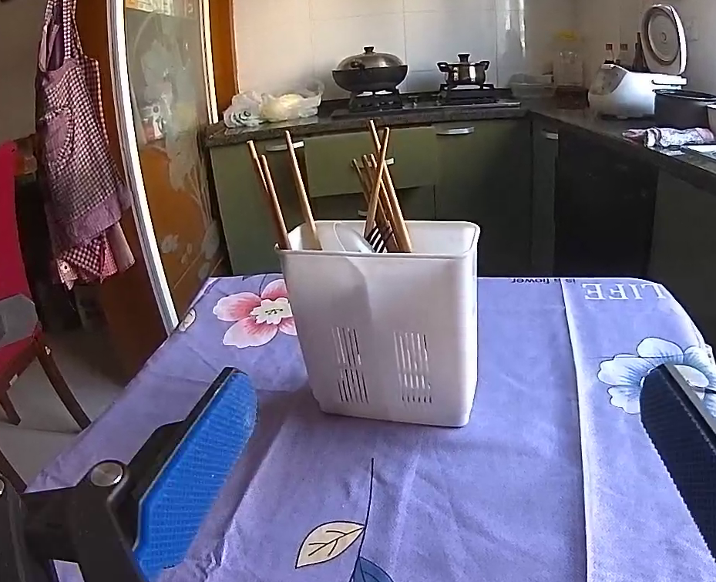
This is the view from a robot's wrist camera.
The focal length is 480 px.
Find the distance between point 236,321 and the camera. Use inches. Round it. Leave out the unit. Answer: 23
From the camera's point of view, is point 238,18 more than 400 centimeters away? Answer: No.
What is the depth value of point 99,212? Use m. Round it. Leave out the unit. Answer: 1.22
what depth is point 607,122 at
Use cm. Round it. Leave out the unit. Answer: 126
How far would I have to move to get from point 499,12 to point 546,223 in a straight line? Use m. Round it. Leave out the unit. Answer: 1.15
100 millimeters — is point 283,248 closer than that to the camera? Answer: No.
